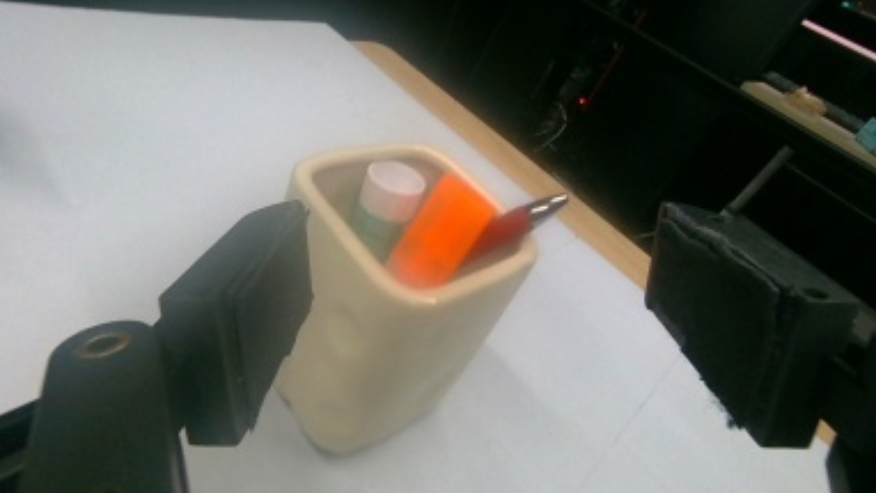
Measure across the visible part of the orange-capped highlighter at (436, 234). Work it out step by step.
Physical size ≈ 2.4 cm
Endpoints: (414, 218), (465, 254)
Size in the image = √((465 - 414)² + (254 - 218)²) = 62 px
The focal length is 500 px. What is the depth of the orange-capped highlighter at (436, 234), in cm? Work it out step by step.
Distance = focal length · physical size / size in the image = 500 · 2.4 / 62 = 19.4 cm
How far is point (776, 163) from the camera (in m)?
1.360
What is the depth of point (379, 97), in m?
0.499
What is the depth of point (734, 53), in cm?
154.5
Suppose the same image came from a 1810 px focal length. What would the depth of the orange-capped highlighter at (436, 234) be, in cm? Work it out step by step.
Distance = focal length · physical size / size in the image = 1810 · 2.4 / 62 = 70.1 cm
